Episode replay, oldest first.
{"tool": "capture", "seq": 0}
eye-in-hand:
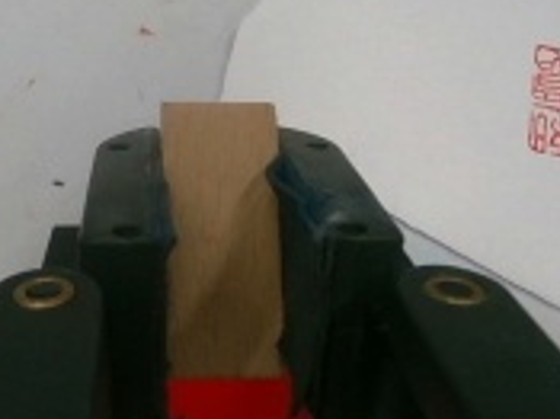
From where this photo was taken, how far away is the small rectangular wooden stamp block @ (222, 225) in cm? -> 9.9 centimeters
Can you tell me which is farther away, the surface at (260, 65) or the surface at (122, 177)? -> The surface at (260, 65)
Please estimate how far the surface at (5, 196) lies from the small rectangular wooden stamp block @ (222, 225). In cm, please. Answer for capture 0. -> 9.3 centimeters
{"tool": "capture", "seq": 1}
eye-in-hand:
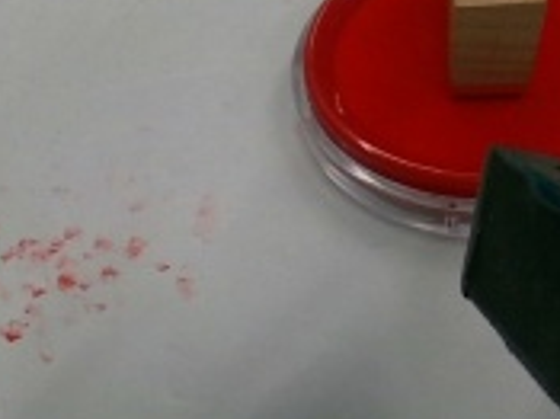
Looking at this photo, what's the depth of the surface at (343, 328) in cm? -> 13.8 centimeters
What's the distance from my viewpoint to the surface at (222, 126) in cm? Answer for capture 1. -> 17.2 centimeters
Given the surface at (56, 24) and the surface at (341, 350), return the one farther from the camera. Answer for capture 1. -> The surface at (56, 24)
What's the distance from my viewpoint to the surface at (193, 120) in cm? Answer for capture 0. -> 10.0 centimeters
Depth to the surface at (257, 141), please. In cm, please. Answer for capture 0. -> 10.1 centimeters
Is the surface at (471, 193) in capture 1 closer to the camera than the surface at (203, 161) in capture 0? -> No
